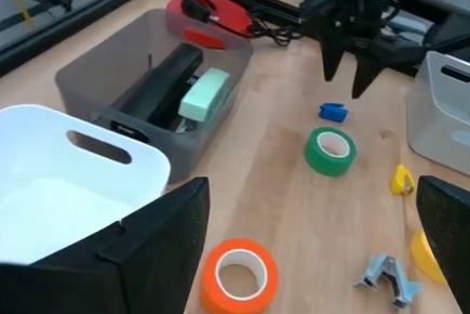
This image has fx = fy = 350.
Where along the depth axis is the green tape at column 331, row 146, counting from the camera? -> 435 mm.
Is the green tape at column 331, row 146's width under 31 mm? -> No
